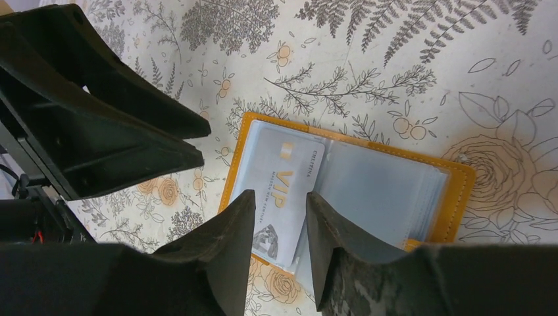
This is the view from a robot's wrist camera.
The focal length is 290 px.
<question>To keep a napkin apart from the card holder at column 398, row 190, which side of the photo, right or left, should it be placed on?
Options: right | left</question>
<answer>left</answer>
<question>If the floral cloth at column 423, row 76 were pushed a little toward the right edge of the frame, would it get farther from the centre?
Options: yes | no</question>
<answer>yes</answer>
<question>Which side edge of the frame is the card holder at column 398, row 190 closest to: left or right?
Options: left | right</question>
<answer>right</answer>
